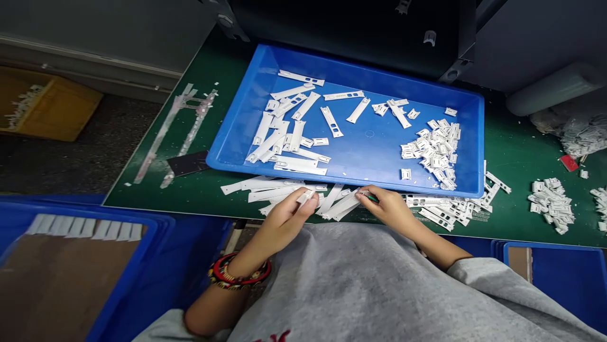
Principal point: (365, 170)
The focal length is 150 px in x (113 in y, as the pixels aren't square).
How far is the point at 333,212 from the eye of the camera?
1.012 ft

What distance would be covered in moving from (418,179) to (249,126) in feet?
1.440

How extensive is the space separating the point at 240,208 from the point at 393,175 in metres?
0.356

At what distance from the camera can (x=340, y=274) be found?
7.02 inches

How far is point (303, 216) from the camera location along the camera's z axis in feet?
0.633

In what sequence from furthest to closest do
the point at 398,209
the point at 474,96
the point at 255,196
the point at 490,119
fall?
the point at 490,119
the point at 474,96
the point at 255,196
the point at 398,209

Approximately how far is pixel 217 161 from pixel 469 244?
28.45 inches

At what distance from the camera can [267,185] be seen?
33.3 cm

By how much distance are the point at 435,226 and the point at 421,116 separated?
1.316 feet

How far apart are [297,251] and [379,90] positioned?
52.6 centimetres

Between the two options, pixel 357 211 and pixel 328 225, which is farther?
pixel 357 211

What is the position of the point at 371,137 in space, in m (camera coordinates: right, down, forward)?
(0.016, -0.114, 0.406)

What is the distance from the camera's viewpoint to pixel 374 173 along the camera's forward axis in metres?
0.387

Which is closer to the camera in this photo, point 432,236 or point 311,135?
point 432,236

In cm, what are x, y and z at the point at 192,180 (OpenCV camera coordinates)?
(-36.4, 2.8, 32.5)

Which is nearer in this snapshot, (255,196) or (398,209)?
(398,209)

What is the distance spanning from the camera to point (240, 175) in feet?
1.088

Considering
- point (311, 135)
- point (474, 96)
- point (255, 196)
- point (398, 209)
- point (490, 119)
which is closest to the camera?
point (398, 209)

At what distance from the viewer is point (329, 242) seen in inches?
10.94

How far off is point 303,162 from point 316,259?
0.247 meters

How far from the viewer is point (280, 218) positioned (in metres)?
0.190

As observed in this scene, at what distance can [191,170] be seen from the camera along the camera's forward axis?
1.069 feet

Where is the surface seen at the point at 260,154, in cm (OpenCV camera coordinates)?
(-23.1, -4.4, 34.0)
